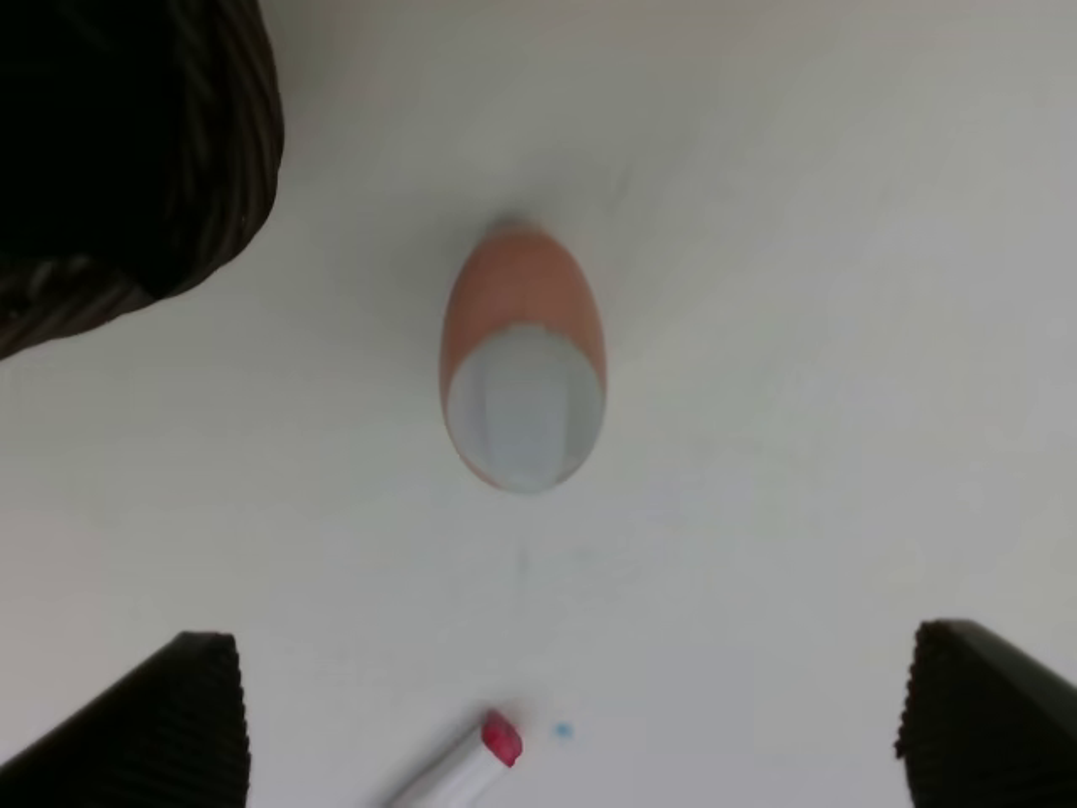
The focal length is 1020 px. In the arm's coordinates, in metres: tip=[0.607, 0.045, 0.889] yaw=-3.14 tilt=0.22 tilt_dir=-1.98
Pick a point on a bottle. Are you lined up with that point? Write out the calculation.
Bottle: at (524, 357)
Where the gripper would land: (505, 405)
Gap right in the image ≈ -0.002 m
Gap up in the image ≈ 0.029 m
Image right, in the arm's axes = (cos(yaw), sin(yaw)) = (cos(-3.14), sin(-3.14)) = (-1.000, -0.002)
Image up, in the arm's axes = (-sin(yaw), cos(yaw)) = (0.002, -1.000)
Move = gap right × image right + gap up × image up = -0.002 × (-1.000, -0.002) + 0.029 × (0.002, -1.000) = (0.002, -0.029) m
Goal = tip + move = (0.607, 0.045) + (0.002, -0.029) = (0.609, 0.016) m
Distance to move = √(0.002² + (-0.029)²) = 0.029 m
Lined up (within 0.02 m)? 0.029 ≥ 0.02, so no
